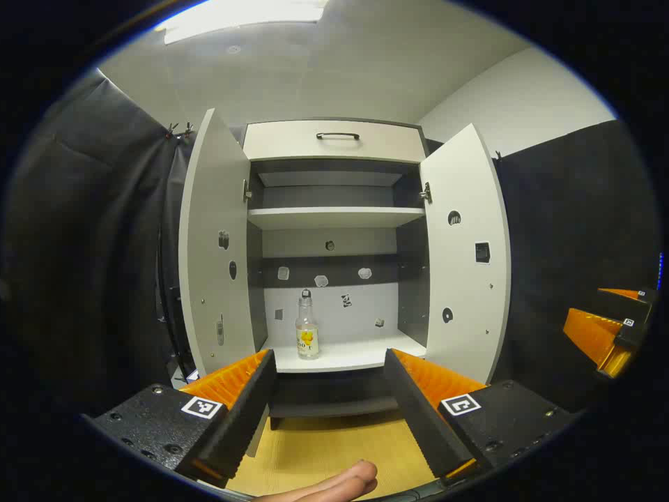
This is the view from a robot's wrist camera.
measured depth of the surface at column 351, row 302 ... 77.1 centimeters
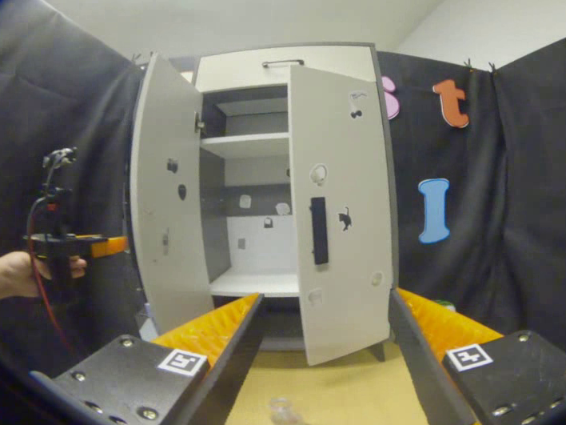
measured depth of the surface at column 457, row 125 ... 90.1 centimeters
